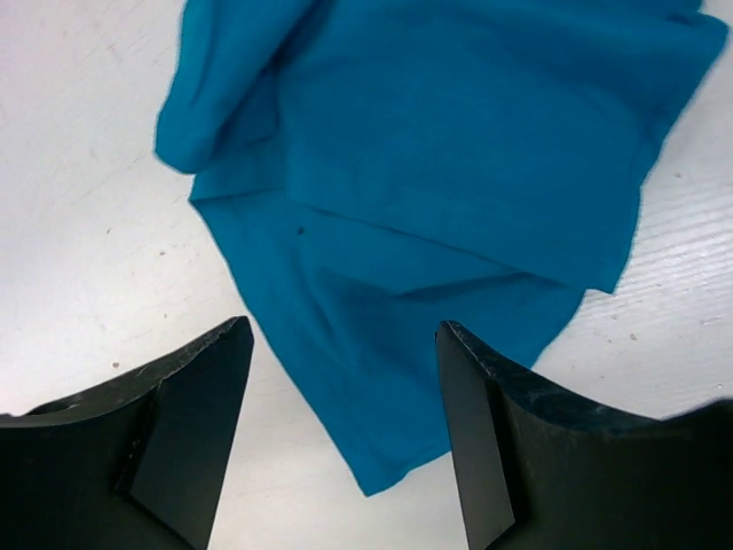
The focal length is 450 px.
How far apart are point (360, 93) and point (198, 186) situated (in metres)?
0.107

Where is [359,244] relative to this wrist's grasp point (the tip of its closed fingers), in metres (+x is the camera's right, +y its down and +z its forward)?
(0.006, -0.033, 0.065)

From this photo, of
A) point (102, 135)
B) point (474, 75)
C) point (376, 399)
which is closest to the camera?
point (474, 75)

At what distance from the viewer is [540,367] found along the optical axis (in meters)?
0.220

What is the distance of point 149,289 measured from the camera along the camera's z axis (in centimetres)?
30.4

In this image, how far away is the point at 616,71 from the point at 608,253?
0.067 meters

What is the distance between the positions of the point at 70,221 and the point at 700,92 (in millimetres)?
368

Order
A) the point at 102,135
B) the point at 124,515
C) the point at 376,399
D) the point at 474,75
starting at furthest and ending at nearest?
1. the point at 102,135
2. the point at 376,399
3. the point at 474,75
4. the point at 124,515

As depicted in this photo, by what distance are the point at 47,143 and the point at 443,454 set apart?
1.076 ft

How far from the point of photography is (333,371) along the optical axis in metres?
0.259

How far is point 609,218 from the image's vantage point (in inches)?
6.90

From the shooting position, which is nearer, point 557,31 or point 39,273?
point 557,31

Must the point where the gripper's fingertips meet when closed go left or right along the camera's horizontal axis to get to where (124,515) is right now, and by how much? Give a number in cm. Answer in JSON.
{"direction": "left", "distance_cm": 3.3}

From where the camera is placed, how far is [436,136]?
0.627ft

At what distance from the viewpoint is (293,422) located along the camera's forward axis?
0.935 ft

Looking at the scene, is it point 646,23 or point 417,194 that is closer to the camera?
point 646,23

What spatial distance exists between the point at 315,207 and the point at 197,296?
0.119 meters

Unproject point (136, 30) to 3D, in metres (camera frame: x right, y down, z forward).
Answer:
(-0.128, -0.145, 0.258)

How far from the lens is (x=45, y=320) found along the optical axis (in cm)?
35.3

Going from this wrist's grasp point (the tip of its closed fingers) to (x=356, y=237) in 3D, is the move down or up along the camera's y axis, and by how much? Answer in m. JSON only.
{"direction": "up", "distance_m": 0.036}

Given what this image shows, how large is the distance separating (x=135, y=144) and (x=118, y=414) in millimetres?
252

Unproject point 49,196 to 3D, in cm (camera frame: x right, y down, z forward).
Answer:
(-22.0, -5.9, 31.8)

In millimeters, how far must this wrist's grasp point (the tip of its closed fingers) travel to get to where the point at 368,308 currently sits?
84

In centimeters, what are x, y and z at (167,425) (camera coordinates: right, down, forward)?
(-3.7, 2.9, 8.8)

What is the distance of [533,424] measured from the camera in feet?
0.219

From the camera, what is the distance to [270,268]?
0.846 feet

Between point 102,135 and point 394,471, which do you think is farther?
point 102,135
